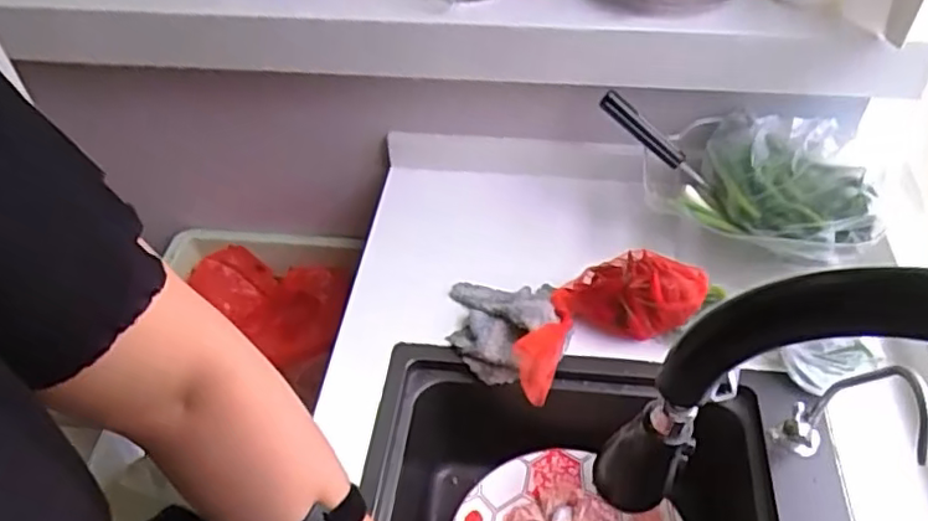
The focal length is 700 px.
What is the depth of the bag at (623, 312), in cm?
74.4
